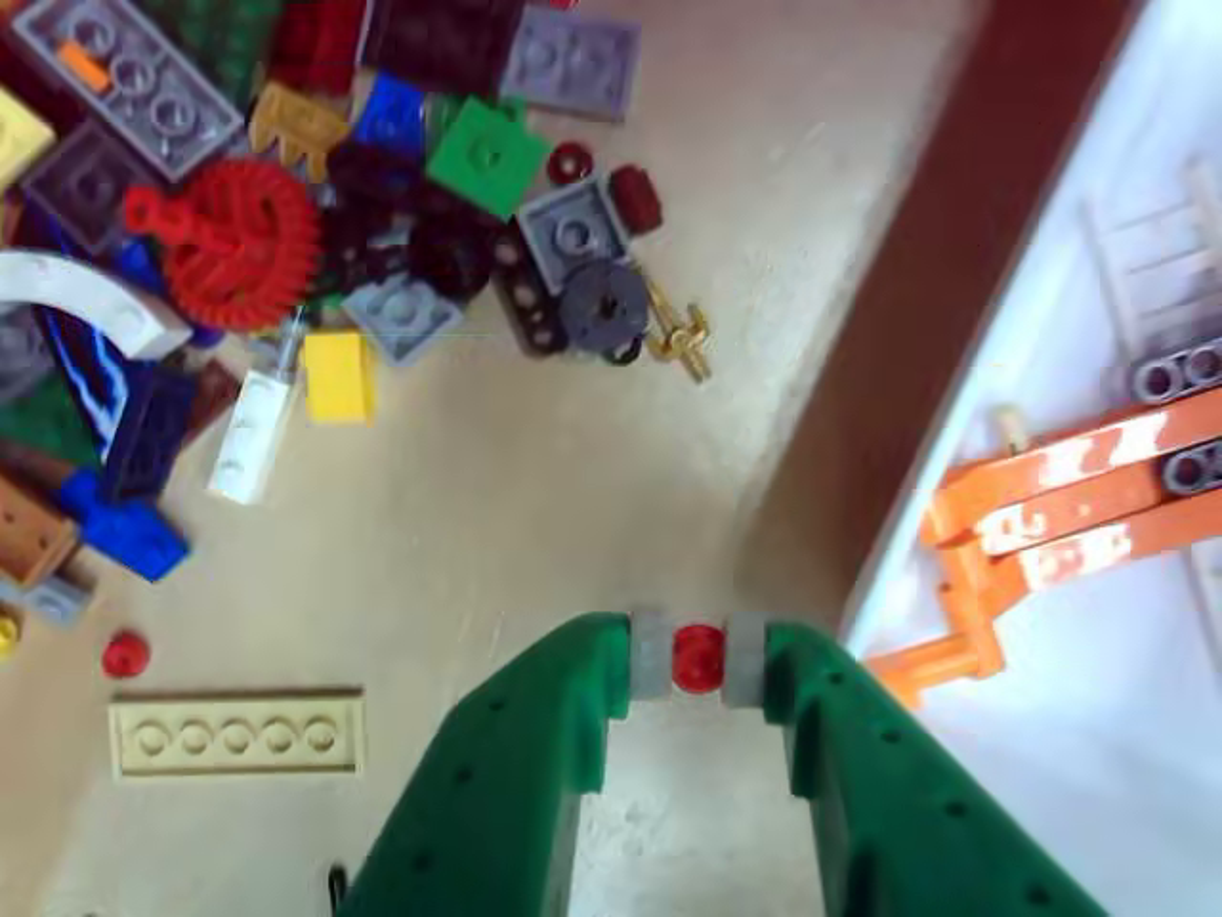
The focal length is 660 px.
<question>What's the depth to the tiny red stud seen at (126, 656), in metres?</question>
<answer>In camera coordinates, the tiny red stud seen at (126, 656) has a depth of 0.151 metres.</answer>
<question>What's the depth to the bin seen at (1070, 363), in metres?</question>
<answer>In camera coordinates, the bin seen at (1070, 363) has a depth of 0.133 metres.</answer>
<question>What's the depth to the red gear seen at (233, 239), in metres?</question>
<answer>In camera coordinates, the red gear seen at (233, 239) has a depth of 0.127 metres.</answer>
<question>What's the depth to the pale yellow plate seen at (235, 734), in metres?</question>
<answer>In camera coordinates, the pale yellow plate seen at (235, 734) has a depth of 0.153 metres.</answer>
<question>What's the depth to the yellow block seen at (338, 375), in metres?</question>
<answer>In camera coordinates, the yellow block seen at (338, 375) has a depth of 0.136 metres.</answer>
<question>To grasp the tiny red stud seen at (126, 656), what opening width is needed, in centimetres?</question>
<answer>The tiny red stud seen at (126, 656) is roughly 1.1 centimetres across.</answer>
